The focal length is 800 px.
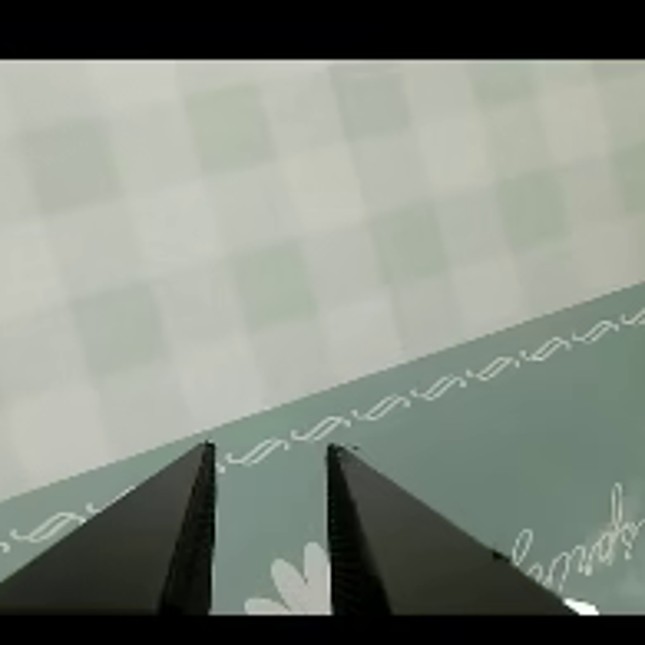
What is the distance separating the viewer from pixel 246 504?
379mm

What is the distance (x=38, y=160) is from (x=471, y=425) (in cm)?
25.2

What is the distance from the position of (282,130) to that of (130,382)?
0.14m

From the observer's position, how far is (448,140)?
1.375ft

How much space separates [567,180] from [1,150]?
29.2cm

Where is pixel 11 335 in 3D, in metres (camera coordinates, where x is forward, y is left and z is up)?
(0.342, 0.136, -0.006)

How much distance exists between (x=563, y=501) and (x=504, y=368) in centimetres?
8.3

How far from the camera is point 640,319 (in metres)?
0.46

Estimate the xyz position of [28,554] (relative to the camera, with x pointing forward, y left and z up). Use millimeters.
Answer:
(344, 131, -103)

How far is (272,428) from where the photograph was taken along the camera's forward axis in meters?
0.38

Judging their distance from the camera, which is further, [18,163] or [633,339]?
[633,339]

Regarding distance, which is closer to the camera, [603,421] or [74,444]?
[74,444]

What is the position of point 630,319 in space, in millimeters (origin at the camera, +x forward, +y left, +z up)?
(460, -174, 2)

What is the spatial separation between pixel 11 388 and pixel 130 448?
0.06m

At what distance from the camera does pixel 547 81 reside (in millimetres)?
440

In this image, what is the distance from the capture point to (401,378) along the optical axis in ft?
1.34

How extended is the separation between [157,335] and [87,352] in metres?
0.03

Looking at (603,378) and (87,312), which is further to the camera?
(603,378)

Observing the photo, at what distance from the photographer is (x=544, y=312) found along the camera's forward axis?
44.0 centimetres

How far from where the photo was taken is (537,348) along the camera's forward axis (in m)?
0.44

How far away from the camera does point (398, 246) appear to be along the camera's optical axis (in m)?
0.41
